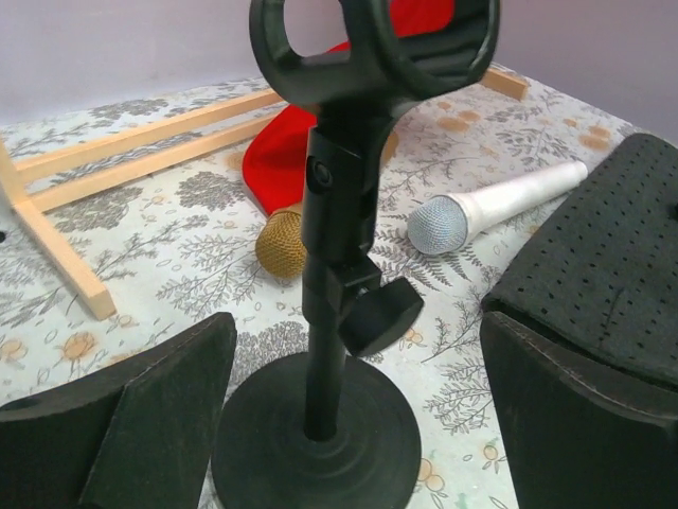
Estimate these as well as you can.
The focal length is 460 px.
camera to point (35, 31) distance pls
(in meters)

about 0.473 m

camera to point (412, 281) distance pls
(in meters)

about 0.353 m

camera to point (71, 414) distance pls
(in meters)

about 0.068 m

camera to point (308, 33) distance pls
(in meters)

about 0.666 m

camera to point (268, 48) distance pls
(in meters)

about 0.108 m

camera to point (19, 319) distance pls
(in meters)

about 0.303 m

